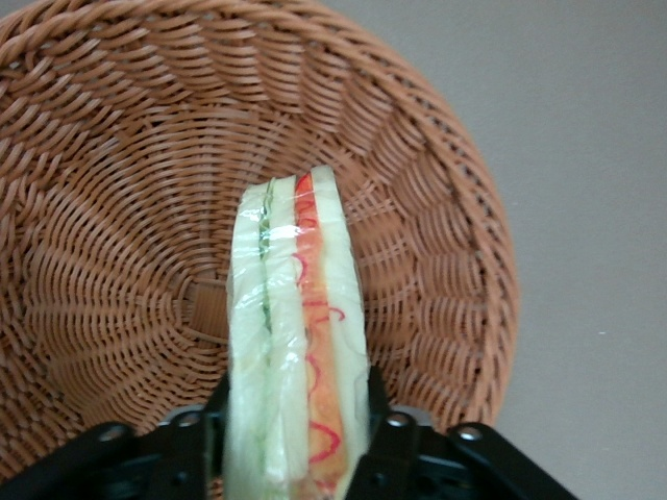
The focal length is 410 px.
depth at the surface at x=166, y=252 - 220 mm
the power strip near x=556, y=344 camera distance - not in frame
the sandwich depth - 142 mm
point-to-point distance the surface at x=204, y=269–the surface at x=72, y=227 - 73 mm
